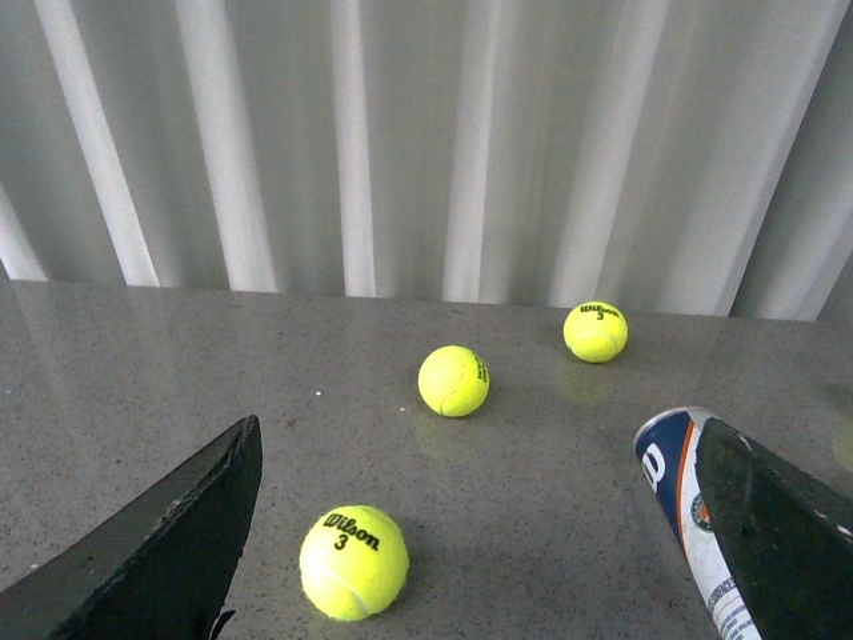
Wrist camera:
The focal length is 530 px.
lateral delta fingertips to the ball seen at (353,556)
It comes to 51 millimeters left.
Q: fingertip offset to the can seen at (668,439) in gripper frame?
It's 161 millimeters right, 183 millimeters down and 204 millimeters forward.
How far should the end effector advance along its axis to be level with the ball seen at (353,556)?
Estimated 126 millimeters.
What is the vertical displacement of the ball seen at (353,556) from the gripper axis in the gripper's frame?
Nudge it 204 millimeters down.
